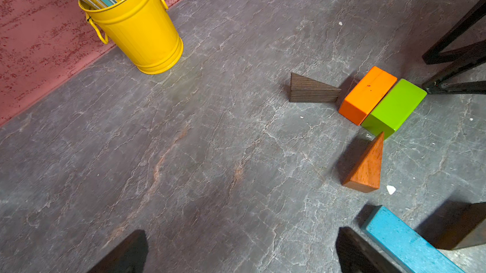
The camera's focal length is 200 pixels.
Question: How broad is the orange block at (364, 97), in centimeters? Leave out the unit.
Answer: 3.0

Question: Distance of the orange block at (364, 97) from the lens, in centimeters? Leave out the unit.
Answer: 22.4

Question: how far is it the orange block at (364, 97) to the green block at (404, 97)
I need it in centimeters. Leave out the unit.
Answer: 4.1

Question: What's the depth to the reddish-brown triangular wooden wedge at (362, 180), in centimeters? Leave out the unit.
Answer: 19.1

